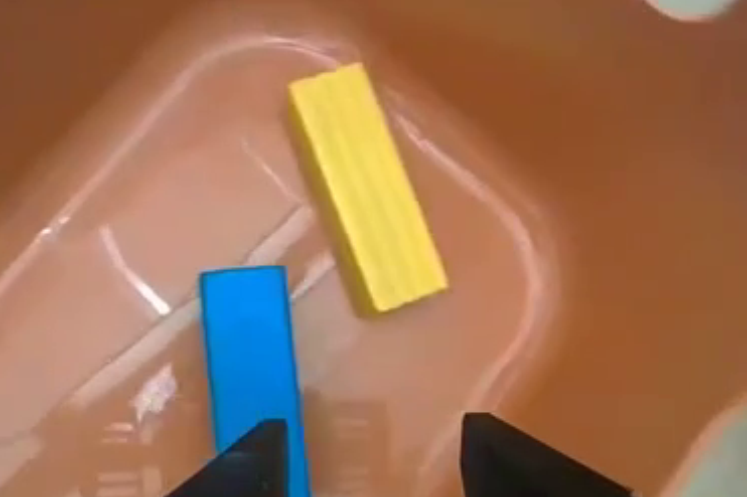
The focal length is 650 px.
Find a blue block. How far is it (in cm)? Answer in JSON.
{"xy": [244, 290], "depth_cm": 18.2}
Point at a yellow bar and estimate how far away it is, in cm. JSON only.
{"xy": [387, 254], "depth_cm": 19.1}
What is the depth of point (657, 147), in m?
0.16
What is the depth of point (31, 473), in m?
0.19
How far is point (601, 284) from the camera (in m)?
0.19
